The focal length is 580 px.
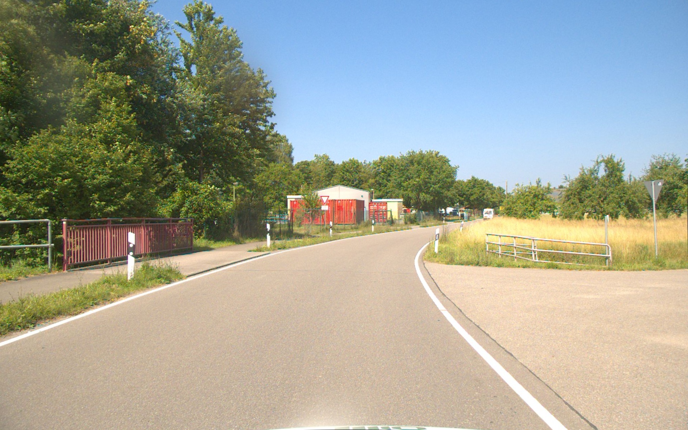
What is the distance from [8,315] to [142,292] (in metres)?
3.32

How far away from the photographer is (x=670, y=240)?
96.9ft

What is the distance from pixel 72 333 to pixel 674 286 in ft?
39.7

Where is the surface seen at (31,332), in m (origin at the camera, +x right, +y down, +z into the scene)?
(-4.08, 1.48, 7.43)

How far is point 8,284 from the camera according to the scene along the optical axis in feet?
38.3

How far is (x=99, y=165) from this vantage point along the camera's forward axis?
17.5 m

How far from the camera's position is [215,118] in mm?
30967

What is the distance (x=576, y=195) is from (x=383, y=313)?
62.4 meters

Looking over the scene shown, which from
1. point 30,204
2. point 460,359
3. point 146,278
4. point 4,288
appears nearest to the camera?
point 460,359

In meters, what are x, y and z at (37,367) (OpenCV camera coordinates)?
(-3.11, 1.48, 5.77)

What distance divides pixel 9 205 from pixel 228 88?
1680 centimetres

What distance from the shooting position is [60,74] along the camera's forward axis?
1876cm

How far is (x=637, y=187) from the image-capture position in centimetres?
6220

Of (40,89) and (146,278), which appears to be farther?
(40,89)

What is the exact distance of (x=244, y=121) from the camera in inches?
1296

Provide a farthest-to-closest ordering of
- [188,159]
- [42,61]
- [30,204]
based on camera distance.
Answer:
[188,159]
[42,61]
[30,204]

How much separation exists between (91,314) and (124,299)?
5.24ft

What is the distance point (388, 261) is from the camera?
19.9 meters

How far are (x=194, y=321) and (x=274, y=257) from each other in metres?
12.1

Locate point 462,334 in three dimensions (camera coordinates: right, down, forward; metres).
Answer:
(1.47, 1.53, 7.57)

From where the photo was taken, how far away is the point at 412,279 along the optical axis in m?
14.2

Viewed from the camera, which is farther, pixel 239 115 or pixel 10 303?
pixel 239 115

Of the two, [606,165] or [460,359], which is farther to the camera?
[606,165]
